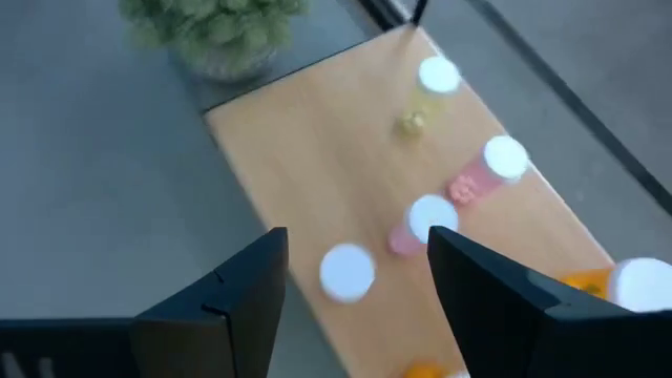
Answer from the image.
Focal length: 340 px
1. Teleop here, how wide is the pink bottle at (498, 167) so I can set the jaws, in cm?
2.2 centimeters
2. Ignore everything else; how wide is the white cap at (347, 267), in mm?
26 millimeters
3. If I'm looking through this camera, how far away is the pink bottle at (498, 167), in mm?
189 millimeters
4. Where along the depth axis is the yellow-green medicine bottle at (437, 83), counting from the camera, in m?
0.207 meters
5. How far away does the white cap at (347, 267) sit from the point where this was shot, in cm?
16.4 centimeters
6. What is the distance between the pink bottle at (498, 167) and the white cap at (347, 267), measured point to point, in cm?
10.2 centimeters
